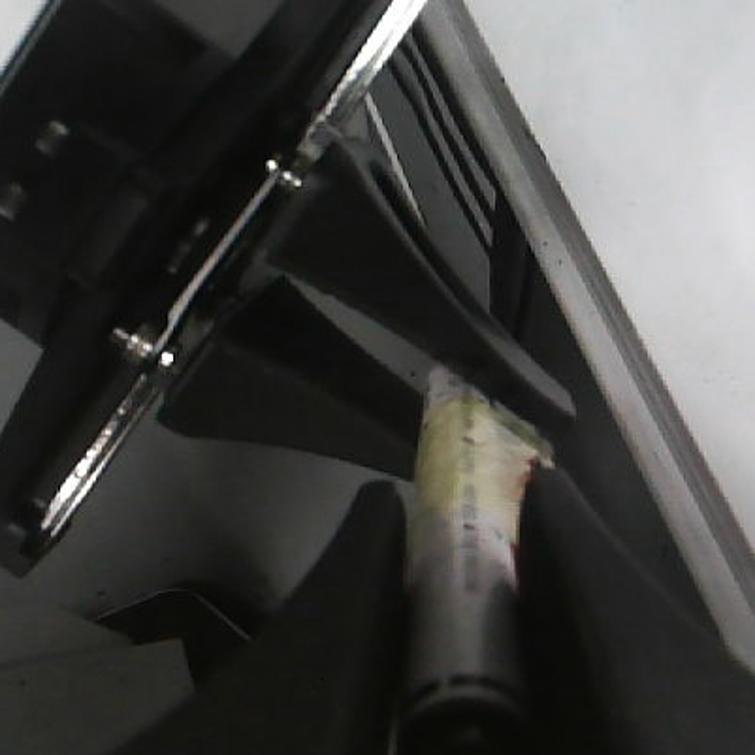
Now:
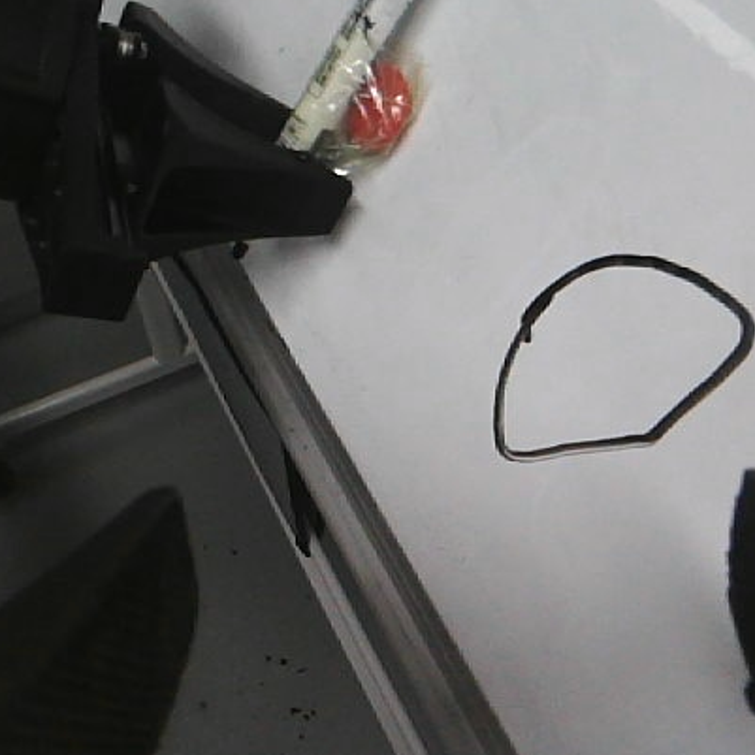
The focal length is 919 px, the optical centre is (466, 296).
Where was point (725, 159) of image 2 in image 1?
out of view
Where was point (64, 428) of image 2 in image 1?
hidden
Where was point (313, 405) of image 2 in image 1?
[570, 220]
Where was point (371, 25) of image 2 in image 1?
out of view
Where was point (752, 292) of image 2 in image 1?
out of view
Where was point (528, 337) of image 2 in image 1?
out of view
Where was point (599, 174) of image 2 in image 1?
out of view
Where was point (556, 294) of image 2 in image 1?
out of view
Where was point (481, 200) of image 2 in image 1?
out of view
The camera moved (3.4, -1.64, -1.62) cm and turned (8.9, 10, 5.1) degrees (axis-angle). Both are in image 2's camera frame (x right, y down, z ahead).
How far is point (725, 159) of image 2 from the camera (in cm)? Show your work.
Same point in image 1: out of view, so can't triangulate
Depth ≈ 23.0 cm
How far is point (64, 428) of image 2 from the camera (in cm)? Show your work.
Same point in image 1: hidden, so can't triangulate
Depth ≈ 131.2 cm
